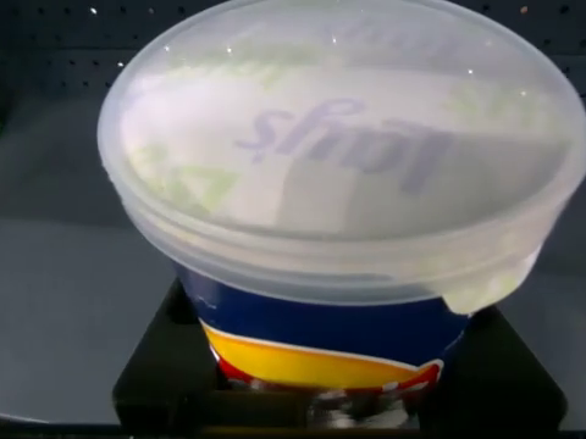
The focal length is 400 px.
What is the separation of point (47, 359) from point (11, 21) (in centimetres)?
29.9

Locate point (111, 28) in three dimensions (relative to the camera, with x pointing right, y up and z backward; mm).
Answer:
(-156, 164, -341)

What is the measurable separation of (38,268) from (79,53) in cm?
20.6

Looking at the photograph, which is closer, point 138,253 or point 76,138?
point 138,253

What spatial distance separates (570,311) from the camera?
24.5 centimetres

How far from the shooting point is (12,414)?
22.6 cm

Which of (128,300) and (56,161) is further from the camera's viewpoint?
(56,161)

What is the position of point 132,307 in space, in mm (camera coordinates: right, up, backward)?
(-105, -58, -261)

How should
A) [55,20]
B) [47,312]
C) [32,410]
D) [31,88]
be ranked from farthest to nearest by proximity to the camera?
[31,88] → [55,20] → [47,312] → [32,410]

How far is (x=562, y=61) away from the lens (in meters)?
0.306

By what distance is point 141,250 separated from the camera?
0.288 metres

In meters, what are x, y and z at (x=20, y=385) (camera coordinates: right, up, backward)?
(-0.163, -0.100, -0.236)

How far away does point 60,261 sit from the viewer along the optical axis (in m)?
0.288

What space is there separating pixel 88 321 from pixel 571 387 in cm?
28.8

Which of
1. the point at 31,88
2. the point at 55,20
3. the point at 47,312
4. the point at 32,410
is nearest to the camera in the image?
the point at 32,410

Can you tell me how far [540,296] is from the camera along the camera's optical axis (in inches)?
9.90

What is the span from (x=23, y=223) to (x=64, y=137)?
0.099m

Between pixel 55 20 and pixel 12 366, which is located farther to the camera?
pixel 55 20

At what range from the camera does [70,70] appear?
382mm

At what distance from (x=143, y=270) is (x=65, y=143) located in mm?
172

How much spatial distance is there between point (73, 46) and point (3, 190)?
0.472 feet

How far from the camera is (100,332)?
0.830 ft

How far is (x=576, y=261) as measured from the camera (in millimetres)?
264
